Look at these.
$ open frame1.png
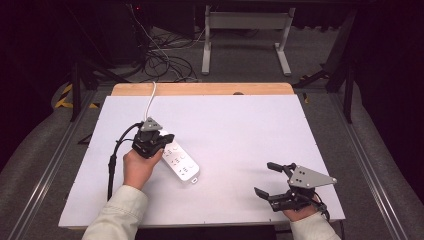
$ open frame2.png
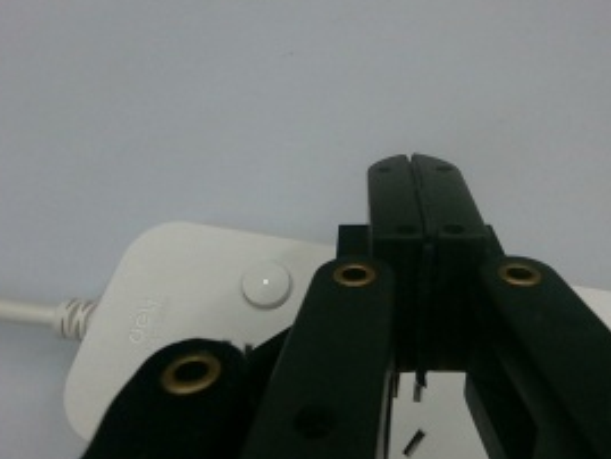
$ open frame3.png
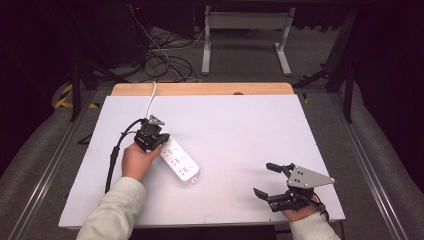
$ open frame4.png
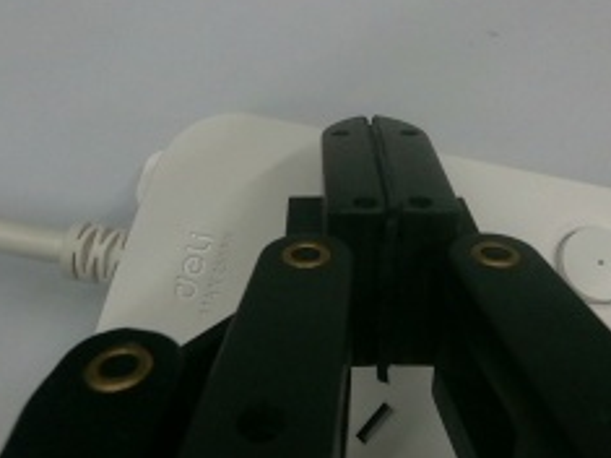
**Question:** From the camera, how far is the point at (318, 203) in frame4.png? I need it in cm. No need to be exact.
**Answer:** about 9 cm

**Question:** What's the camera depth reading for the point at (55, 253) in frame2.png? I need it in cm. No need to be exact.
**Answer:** about 20 cm

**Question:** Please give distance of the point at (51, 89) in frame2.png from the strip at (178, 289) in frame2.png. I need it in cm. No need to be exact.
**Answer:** about 15 cm

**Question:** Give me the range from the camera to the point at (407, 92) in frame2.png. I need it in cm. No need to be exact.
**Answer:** about 23 cm

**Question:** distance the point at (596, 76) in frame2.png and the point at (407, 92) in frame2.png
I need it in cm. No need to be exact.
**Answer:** about 10 cm

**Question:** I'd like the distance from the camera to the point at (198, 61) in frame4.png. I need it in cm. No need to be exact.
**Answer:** about 16 cm

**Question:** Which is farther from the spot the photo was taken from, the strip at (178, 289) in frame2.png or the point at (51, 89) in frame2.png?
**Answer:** the point at (51, 89) in frame2.png

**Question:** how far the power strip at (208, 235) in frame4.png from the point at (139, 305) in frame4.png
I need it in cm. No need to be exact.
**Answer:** about 2 cm

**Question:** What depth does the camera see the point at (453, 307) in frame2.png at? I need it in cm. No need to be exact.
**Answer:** about 8 cm

